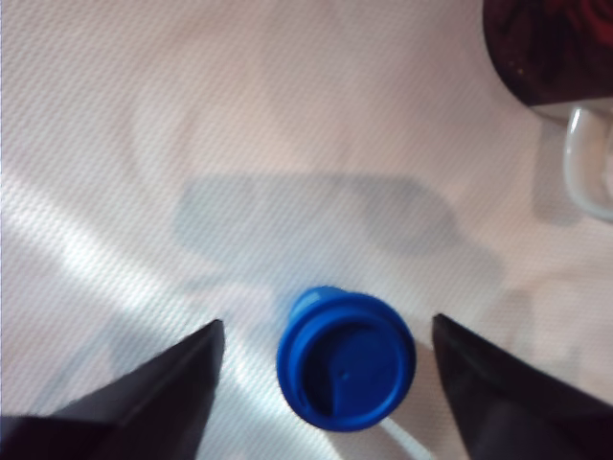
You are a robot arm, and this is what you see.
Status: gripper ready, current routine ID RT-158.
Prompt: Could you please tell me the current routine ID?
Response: The current routine ID is RT-158.

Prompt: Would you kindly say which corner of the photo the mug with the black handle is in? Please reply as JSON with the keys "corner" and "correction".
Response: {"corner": "top right", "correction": "The handle is white, not black."}

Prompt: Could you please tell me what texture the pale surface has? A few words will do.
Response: Fine, dimpled, fabric-like weave

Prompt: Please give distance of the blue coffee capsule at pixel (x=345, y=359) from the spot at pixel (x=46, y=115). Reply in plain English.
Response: Looks like 11.2 cm.

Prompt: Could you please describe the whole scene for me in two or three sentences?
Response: A small, round, shiny blue object that looks like a capsule or cap sits on a pale surface, with the blurry dark tips of a gripper on either side of it. Part of a mug is visible at the top right. Soft shadows and a bright streak of light fall across the surface.

